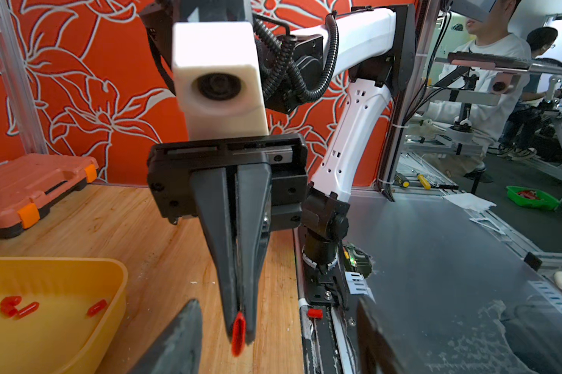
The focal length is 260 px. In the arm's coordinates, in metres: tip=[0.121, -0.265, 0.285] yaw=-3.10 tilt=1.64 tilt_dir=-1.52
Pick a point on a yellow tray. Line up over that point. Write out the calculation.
Yellow tray: pixel (36, 356)
Going straight down, the gripper lands: below the picture
Gap right in the picture ≈ -0.295 m
Gap up in the picture ≈ 0.138 m
Picture right, in the arm's axes = (cos(yaw), sin(yaw)) = (cos(-3.10), sin(-3.10)) = (-0.999, -0.042)
Picture up, in the arm's axes = (-sin(yaw), cos(yaw)) = (0.042, -0.999)
Move = gap right × picture right + gap up × picture up = -0.295 × (-0.999, -0.042) + 0.138 × (0.042, -0.999) = (0.301, -0.125) m
Target = tip + move = (0.121, -0.265) + (0.301, -0.125) = (0.422, -0.390) m
Distance to move = √(0.301² + (-0.125)²) = 0.326 m
Lined up before the move (within 0.02 m)? 0.326 ≥ 0.02, so no
